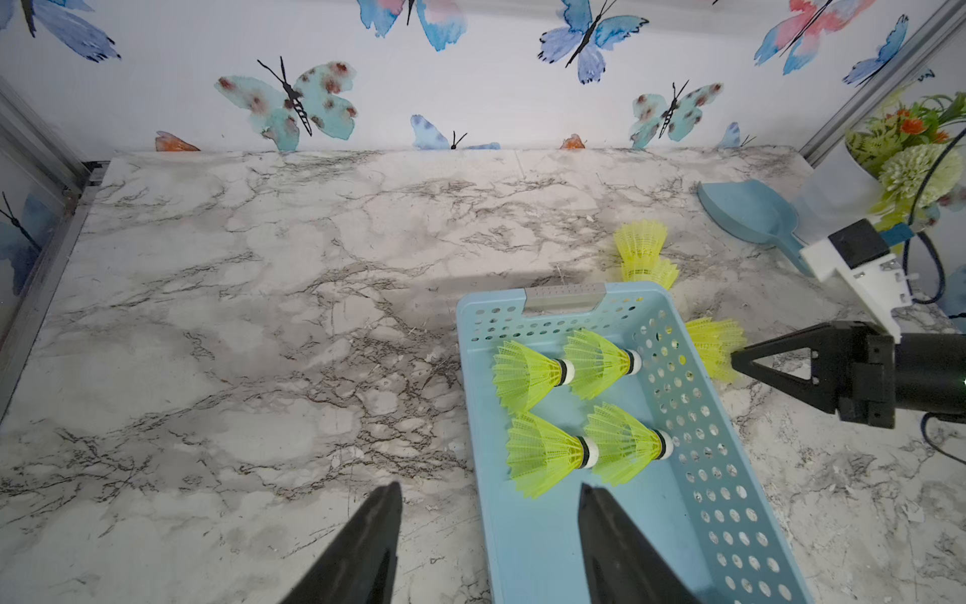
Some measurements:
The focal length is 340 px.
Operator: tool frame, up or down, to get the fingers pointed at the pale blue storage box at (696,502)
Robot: Down.
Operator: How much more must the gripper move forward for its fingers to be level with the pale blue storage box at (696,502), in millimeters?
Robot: 138 mm.
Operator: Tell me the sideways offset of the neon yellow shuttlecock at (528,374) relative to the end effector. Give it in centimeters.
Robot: Right: 3.7 cm.
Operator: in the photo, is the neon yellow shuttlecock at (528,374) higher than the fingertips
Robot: Yes.
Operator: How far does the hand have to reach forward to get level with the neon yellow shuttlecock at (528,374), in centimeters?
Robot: 18.6 cm.
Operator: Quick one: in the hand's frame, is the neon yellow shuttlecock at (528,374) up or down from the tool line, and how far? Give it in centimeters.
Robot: Down: 10.1 cm.
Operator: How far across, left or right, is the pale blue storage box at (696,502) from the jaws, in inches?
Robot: Right: 7.5 in.
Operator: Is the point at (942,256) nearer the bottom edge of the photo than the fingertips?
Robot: No.
